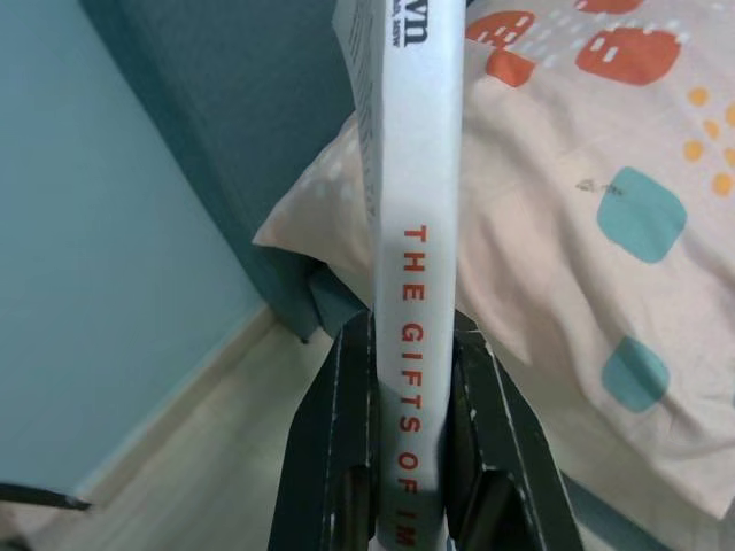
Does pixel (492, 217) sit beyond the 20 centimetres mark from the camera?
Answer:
Yep.
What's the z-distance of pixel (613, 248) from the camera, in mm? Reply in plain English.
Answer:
The camera sees pixel (613, 248) at a depth of 294 millimetres.
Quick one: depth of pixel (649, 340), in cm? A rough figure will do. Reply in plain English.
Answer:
The distance from the camera to pixel (649, 340) is 28 centimetres.
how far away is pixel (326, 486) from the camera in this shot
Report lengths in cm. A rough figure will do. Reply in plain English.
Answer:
The camera sees pixel (326, 486) at a depth of 6 centimetres.
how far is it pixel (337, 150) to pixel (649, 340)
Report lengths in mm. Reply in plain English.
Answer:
The estimated distance from pixel (649, 340) to pixel (337, 150) is 306 millimetres.
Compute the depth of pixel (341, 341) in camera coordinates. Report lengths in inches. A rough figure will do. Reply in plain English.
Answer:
In camera coordinates, pixel (341, 341) has a depth of 3 inches.
